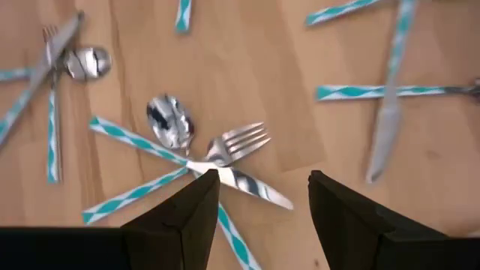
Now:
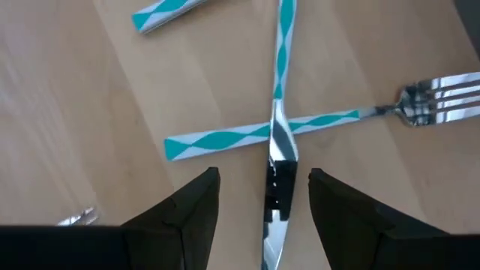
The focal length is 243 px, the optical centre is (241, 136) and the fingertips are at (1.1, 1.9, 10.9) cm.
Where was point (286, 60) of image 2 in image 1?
[402, 50]
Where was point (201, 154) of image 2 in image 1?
[339, 98]
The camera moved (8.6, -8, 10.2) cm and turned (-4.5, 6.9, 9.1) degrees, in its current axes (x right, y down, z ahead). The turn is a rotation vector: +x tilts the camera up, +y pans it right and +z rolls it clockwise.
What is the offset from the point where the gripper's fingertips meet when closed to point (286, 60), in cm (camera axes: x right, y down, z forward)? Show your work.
In image 1: (402, 50)
Lens distortion: small
With the camera's turn undone = (402, 50) rotated by (4.5, -6.9, -9.1) degrees = (351, 13)
Parallax in x = 351 - 286 = 65 px
Pixels from centre = 351 - 241 = 110 px
Depth = (focal length * move right - pixels from centre * move ahead) / parallax = (243 * 8.6 - 110 * 10.2) / 65 = (2089.8 - 1122) / 65 = 967.8 / 65 = 14.9 cm
Right of the camera = (x - centre x) * depth / focal length = (286 - 241) * 14.9 / 243 = 2.8 cm
Down from the camera = (y - centre y) * depth / focal length = (60 - 136) * 14.9 / 243 = -4.7 cm
Offset = (right, down, depth) - fingertips = (2.8, -4.7, 14.9) - (1.1, 1.9, 10.9) = (1.7, -6.6, 4.0) cm
Would closing now pinch that exact spot? no
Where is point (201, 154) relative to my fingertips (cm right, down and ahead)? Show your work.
In image 1: (339, 98)
Lens distortion: small
With the camera's turn undone = (339, 98) rotated by (4.5, -6.9, -9.1) degrees = (299, 68)
Parallax in x = 299 - 201 = 98 px
Pixels from centre = 299 - 241 = 58 px
Depth = (focal length * move right - pixels from centre * move ahead) / parallax = (243 * 8.6 - 58 * 10.2) / 98 = (2089.8 - 591.6) / 98 = 1498.2 / 98 = 15.3 cm
Right of the camera = (x - centre x) * depth / focal length = (201 - 241) * 15.3 / 243 = -2.5 cm
Down from the camera = (y - centre y) * depth / focal length = (154 - 136) * 15.3 / 243 = 1.1 cm
Offset = (right, down, depth) - fingertips = (-2.5, 1.1, 15.3) - (1.1, 1.9, 10.9) = (-3.6, -0.8, 4.4) cm
Would closing now pinch that exact spot? no
